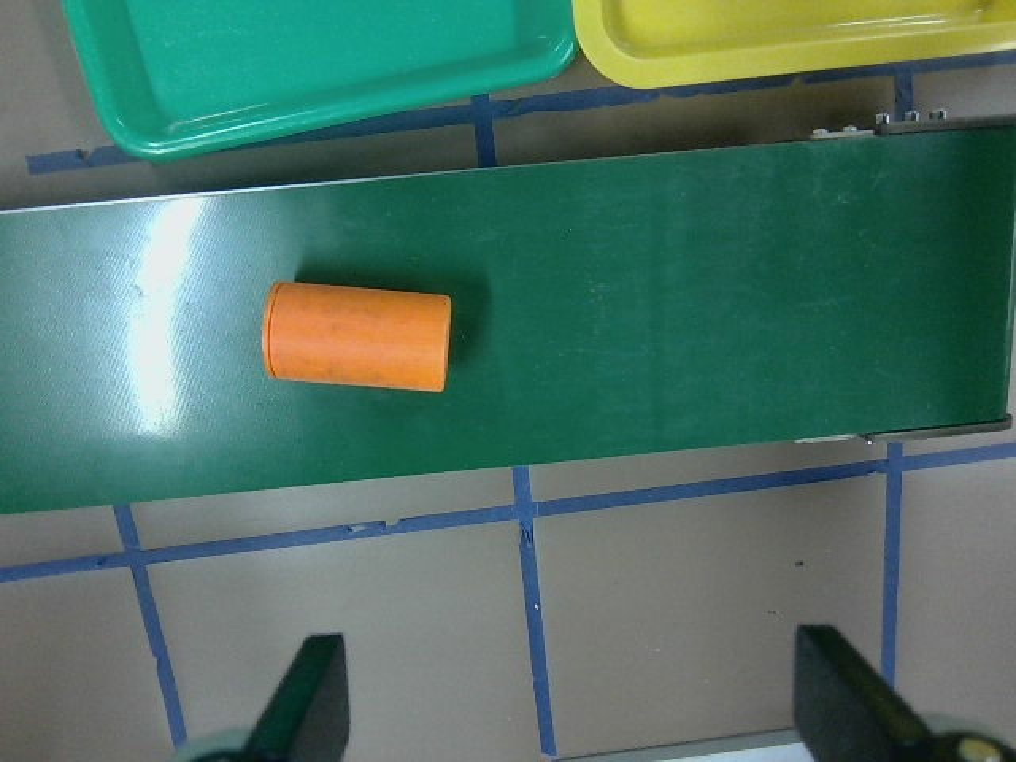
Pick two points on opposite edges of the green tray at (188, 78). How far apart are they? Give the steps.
Physical size ≈ 22.6 cm
Edges: (88, 79), (538, 79)
Size in pixels = 538 − 88 = 450 px
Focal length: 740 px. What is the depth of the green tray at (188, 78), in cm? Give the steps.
Distance from the camera = focal length × physical size ÷ size in pixels = 740 × 22.6 ÷ 450 = 37.2 cm
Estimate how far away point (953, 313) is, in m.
0.371
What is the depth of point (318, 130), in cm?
40.3
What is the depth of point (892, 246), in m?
0.362
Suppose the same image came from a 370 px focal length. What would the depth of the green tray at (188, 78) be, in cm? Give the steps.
Distance from the camera = focal length × physical size ÷ size in pixels = 370 × 22.6 ÷ 450 = 18.6 cm
